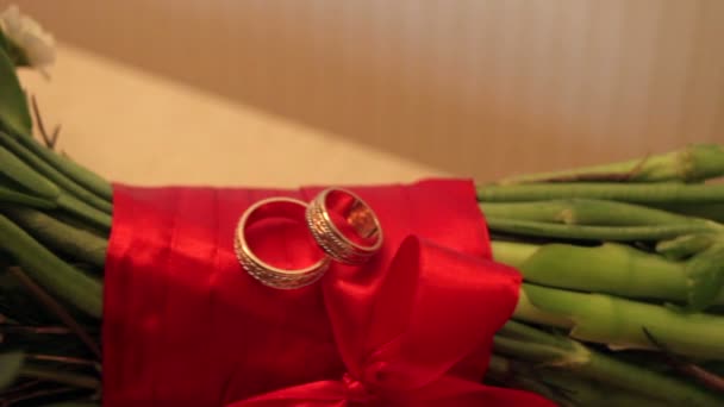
Give an estimate of the distance between the pair of gold wedding rings @ (325, 227) and the gold wedding ring @ (266, 268). [inches] Format: JSON
Answer: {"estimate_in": 0.7}
What would you say the width of the gold wedding ring @ (266, 268) is? [inches] Format: JSON
Answer: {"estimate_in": 0.9}
How far away from the viewer does the pair of gold wedding rings sit? [inches] Format: JSON
Answer: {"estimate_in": 10.0}
Longest side of the pair of gold wedding rings — how long? [inches] Format: JSON
Answer: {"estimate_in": 1.4}
